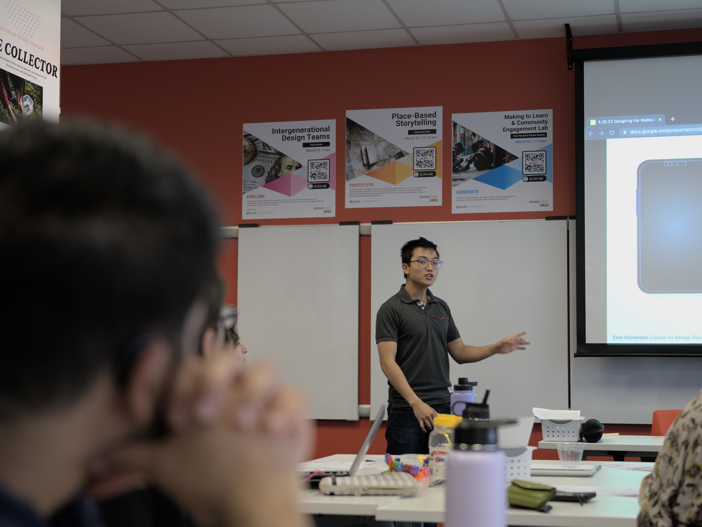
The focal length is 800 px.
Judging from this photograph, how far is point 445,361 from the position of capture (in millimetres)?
4263

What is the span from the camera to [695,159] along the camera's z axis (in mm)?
4440

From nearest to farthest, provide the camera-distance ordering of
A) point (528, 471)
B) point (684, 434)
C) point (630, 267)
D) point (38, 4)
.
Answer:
point (684, 434)
point (528, 471)
point (38, 4)
point (630, 267)

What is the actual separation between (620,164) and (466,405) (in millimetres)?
2977

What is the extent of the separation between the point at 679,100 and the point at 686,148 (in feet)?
0.91

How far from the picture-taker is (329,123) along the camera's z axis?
17.1ft

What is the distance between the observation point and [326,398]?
16.7 feet

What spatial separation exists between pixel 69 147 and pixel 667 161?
4489 mm

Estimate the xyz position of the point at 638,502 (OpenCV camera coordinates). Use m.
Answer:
(0.74, 0.61, 2.00)

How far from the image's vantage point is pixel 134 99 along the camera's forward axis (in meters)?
5.60

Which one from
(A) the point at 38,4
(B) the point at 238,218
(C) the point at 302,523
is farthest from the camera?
(B) the point at 238,218

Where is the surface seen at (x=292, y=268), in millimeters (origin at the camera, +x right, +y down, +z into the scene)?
(-375, 31, 5172)

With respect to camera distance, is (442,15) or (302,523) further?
(442,15)

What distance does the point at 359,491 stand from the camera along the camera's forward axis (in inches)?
84.9

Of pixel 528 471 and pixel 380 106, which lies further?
pixel 380 106

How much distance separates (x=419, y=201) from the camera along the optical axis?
503cm

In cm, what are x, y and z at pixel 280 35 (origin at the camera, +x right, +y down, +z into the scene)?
(-44, -141, 499)

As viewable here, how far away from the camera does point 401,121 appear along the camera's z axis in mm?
5066

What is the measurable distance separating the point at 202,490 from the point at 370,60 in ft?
15.9

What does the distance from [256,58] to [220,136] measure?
571mm

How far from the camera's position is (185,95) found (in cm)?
551

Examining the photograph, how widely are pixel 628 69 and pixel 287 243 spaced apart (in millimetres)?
2335

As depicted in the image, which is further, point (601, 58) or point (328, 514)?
point (601, 58)
